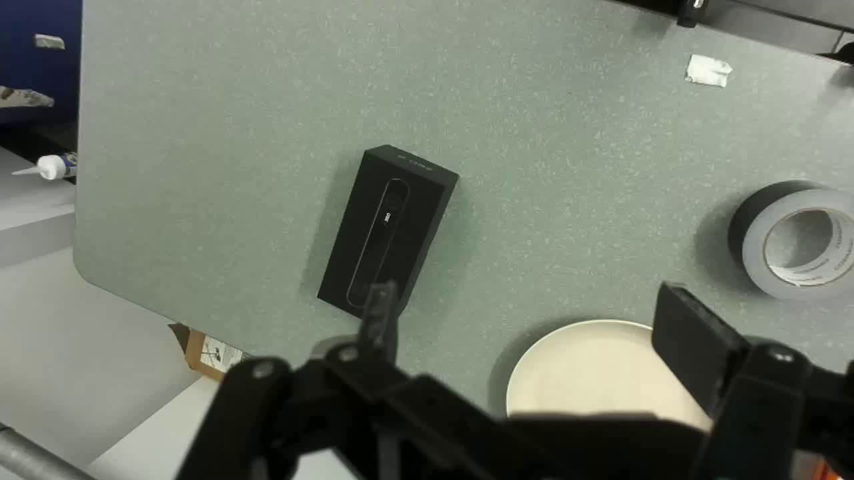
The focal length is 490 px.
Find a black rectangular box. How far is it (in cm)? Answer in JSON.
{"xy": [387, 226], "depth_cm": 57.4}
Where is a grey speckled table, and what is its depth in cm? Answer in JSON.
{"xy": [567, 166], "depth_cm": 57.2}
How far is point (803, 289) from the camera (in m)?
0.490
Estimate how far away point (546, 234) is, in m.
0.600
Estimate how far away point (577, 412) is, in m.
0.646
